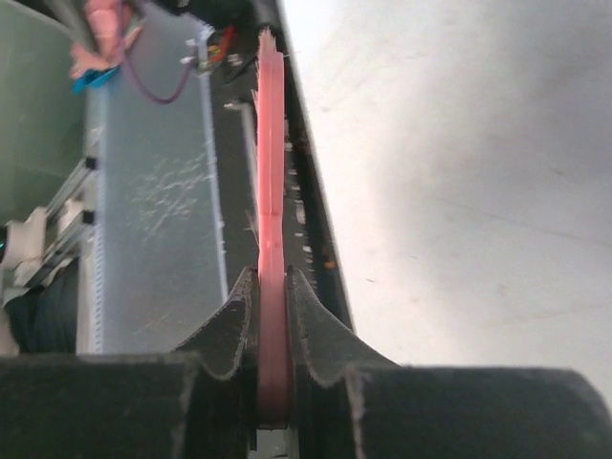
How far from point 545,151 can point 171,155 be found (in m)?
0.475

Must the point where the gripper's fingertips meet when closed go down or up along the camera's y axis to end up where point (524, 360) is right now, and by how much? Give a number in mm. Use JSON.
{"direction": "down", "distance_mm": 58}

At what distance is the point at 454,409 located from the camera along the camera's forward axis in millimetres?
33

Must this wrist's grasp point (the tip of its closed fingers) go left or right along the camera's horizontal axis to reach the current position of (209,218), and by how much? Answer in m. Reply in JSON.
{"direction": "left", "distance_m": 0.104}

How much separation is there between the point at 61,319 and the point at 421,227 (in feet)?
2.710

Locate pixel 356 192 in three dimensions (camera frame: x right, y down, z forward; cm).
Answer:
(4.1, -3.1, 35.0)

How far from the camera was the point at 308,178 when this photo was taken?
0.398 m

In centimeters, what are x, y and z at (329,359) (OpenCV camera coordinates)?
(0.4, 2.4, 7.6)

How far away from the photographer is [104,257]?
0.697 m

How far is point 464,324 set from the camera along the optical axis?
0.272m

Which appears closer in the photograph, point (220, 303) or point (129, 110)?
point (220, 303)

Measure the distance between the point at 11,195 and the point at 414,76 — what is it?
1719mm

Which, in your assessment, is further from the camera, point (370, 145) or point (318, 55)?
point (318, 55)

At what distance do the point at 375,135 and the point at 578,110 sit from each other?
0.462ft

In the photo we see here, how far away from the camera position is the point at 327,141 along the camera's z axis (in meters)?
0.383

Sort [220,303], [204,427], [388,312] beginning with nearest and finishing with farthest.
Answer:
[204,427]
[388,312]
[220,303]

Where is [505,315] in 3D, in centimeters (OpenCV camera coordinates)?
(12.0, 5.2, 25.6)

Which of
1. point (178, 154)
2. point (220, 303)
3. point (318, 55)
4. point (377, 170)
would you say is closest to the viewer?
point (377, 170)

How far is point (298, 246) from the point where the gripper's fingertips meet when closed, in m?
0.233

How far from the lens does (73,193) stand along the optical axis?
0.846m

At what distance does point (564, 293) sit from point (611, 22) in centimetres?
15.6

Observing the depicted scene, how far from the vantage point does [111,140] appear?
2.555ft

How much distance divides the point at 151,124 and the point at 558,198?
1.934 feet

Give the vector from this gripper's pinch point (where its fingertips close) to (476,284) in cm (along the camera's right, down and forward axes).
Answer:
(12.0, 1.8, 12.2)

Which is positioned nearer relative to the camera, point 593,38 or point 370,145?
point 593,38

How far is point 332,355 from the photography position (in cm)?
7.8

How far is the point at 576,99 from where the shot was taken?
0.250 metres
